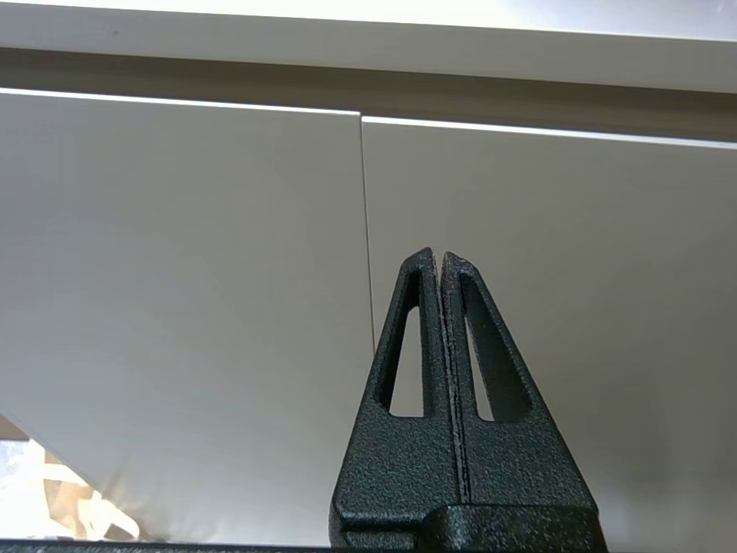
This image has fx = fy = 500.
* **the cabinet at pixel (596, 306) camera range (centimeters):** 33.5
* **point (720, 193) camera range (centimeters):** 25.9
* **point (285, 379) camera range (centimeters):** 47.4
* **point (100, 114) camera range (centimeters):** 29.3
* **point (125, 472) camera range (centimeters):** 73.8
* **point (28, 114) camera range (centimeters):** 30.2
